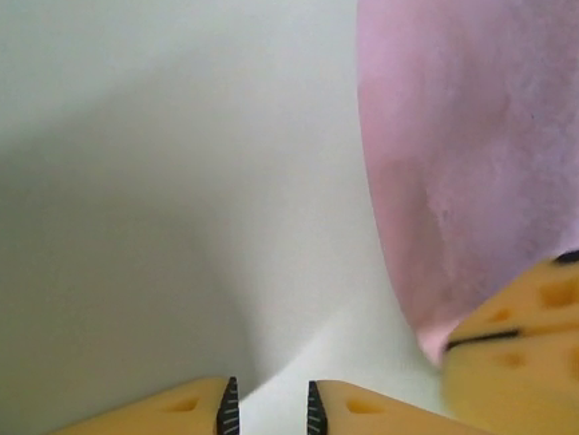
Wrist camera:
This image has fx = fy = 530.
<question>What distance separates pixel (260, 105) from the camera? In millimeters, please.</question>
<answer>approx. 91 mm</answer>
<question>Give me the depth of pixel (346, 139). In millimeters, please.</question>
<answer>approx. 106 mm</answer>
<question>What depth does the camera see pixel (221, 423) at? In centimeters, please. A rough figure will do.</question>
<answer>approx. 8 cm</answer>
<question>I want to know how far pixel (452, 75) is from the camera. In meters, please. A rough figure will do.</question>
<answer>approx. 0.13 m</answer>
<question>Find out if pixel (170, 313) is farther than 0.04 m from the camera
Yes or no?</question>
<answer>yes</answer>
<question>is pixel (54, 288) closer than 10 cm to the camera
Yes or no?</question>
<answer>yes</answer>
